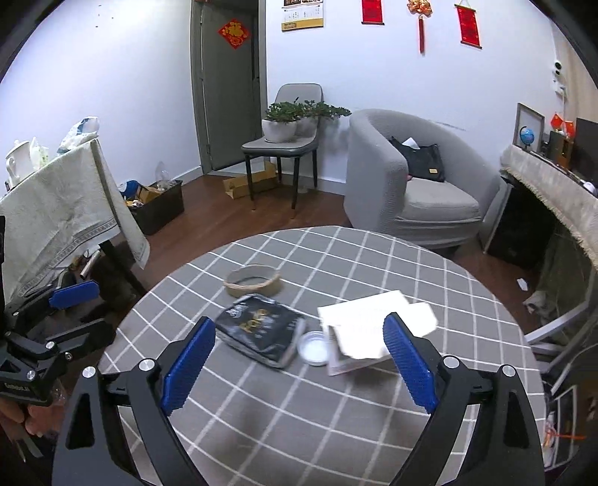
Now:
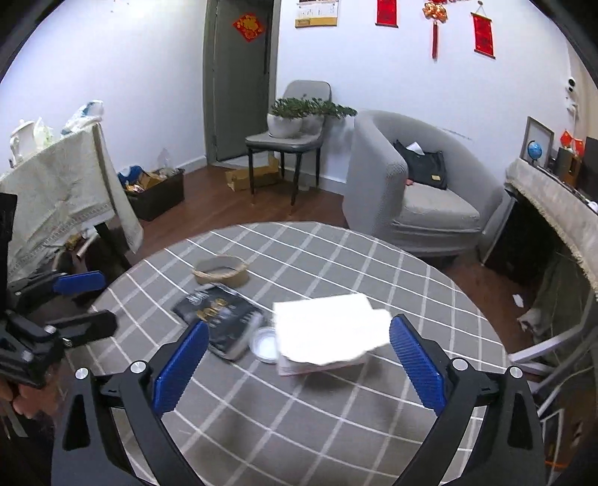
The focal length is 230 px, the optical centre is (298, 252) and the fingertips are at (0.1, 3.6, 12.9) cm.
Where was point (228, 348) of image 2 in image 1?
[280, 357]
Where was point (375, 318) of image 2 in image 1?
[419, 311]
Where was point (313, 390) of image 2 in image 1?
[364, 385]
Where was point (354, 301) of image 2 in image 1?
[392, 298]
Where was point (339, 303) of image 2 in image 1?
[379, 301]
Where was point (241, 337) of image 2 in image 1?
[290, 344]
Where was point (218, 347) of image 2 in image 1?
[269, 357]
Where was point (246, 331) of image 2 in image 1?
[294, 337]
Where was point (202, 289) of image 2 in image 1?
[239, 301]
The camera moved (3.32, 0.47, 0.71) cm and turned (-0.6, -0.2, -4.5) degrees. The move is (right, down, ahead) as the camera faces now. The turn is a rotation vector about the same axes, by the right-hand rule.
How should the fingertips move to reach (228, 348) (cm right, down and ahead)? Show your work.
Same point in image 1: (280, 357)
Lens distortion: too large to triangulate
Estimated depth ≈ 15.9 cm
Right of the camera ≈ -5.3 cm
Down from the camera ≈ 7.4 cm
Offset = (right, down, depth) − fingertips = (-5.3, 7.4, 15.9) − (0.1, 3.6, 12.9) = (-5.4, 3.8, 3.0) cm
Would closing now pinch that exact spot? no
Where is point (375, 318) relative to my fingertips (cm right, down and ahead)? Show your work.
Same point in image 1: (419, 311)
Lens distortion: too large to triangulate
Estimated depth ≈ 13.9 cm
Right of the camera ≈ 5.0 cm
Down from the camera ≈ 4.3 cm
Offset = (right, down, depth) − fingertips = (5.0, 4.3, 13.9) − (0.1, 3.6, 12.9) = (4.9, 0.7, 1.0) cm
Would closing now pinch that exact spot? maybe
